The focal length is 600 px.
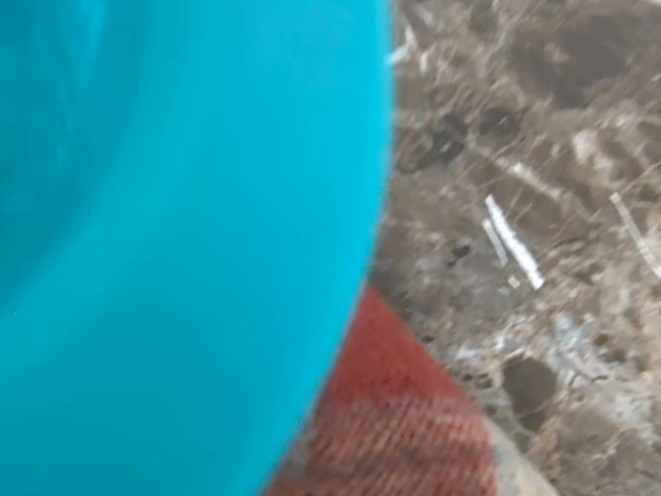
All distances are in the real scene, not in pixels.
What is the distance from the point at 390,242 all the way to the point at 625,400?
76 mm

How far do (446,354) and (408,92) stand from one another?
0.064 m

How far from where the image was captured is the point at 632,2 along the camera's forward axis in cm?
17.9

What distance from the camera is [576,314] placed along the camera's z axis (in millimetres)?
153

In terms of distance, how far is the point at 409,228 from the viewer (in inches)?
5.80

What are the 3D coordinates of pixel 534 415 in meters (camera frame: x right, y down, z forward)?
(0.052, 0.039, 0.145)

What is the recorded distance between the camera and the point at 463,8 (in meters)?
0.164

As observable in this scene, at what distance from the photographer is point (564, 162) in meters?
0.161

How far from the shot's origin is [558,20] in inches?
6.71

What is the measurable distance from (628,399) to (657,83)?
0.094 meters

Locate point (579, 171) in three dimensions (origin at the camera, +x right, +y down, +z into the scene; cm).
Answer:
(7.2, -2.0, 16.2)

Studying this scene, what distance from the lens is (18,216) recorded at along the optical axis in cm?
12.6

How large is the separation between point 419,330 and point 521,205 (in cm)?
4.4

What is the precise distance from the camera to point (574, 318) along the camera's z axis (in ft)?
0.500

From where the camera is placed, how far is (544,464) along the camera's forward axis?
143 millimetres

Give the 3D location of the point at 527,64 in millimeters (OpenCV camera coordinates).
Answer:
(58, -50, 165)
